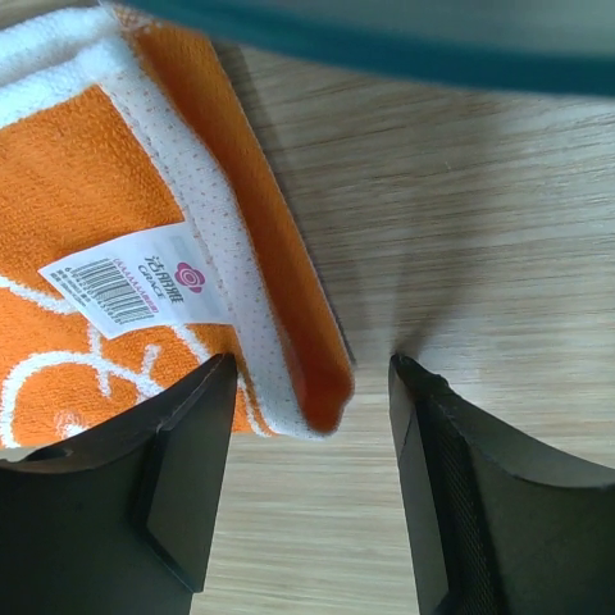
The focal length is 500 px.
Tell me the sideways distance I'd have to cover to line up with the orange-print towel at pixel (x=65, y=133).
55 mm to the left
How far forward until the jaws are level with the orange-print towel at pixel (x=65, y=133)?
20 mm
